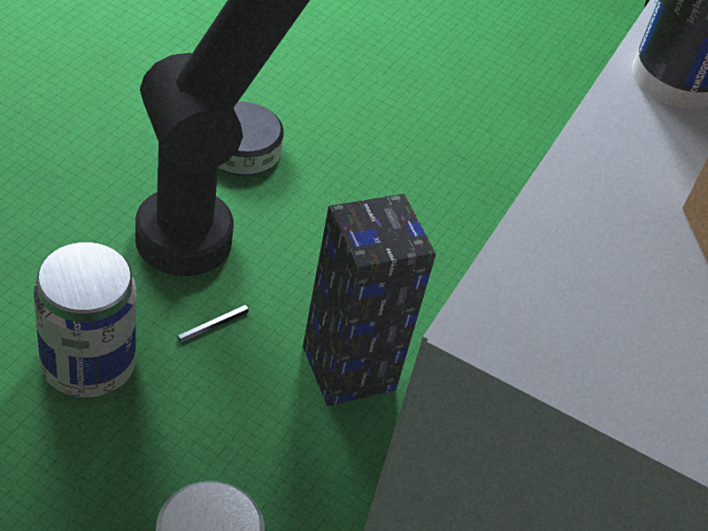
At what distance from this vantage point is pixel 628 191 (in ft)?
2.492

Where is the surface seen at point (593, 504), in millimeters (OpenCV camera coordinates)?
(136, 135, 671)

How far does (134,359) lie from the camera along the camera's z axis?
104.0cm

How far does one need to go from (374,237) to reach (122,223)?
13.17 inches

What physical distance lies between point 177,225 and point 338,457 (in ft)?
0.878

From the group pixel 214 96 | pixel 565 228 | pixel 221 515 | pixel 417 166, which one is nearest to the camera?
pixel 565 228

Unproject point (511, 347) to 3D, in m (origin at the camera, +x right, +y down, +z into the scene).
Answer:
(0.088, 0.046, 0.659)

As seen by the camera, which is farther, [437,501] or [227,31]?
[227,31]

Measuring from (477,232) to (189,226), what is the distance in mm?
309

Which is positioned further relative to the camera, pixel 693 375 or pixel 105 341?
pixel 105 341

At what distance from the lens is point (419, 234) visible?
3.125 feet

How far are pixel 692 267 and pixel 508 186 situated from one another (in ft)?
1.879

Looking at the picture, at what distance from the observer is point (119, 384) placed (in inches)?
40.63

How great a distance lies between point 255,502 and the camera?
95.0cm

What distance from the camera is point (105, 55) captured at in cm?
133.4

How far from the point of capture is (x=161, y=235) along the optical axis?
1.119 meters

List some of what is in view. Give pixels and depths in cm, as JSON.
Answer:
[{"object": "box", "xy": [366, 296], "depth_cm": 95.3}]

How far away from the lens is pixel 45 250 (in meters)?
1.132
